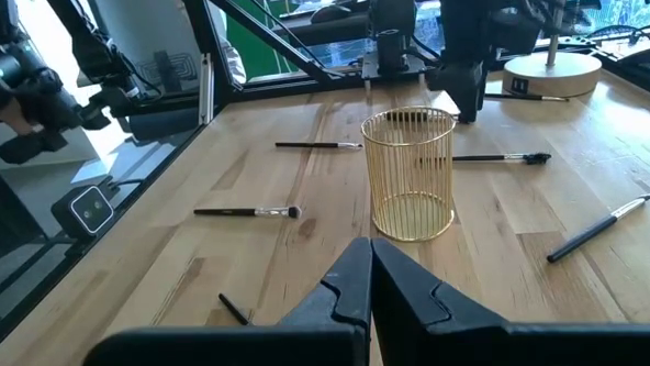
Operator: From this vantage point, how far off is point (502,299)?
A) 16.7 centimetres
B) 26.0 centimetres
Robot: B
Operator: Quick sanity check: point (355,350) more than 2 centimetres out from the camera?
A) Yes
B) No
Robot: A
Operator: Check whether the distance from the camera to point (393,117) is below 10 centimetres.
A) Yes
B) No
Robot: B
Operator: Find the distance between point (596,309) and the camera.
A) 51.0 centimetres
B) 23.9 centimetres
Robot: B
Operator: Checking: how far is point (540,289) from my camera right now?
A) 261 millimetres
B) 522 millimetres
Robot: A
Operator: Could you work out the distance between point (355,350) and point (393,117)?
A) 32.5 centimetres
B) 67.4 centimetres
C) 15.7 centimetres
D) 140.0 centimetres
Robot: A
